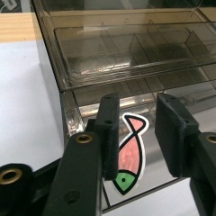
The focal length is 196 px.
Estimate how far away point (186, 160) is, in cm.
7.8
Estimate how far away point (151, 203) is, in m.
0.192
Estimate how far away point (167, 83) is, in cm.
17.3
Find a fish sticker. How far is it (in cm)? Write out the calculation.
Pixel: (130, 156)
Edge pixels: (126, 193), (137, 114)
Size in pixels = √((137 − 126)² + (193 − 114)²) = 80 px
Physical size ≈ 5.4 cm
Depth = focal length × physical size / size in pixels = 196 × 5.4 / 80 = 13.2 cm
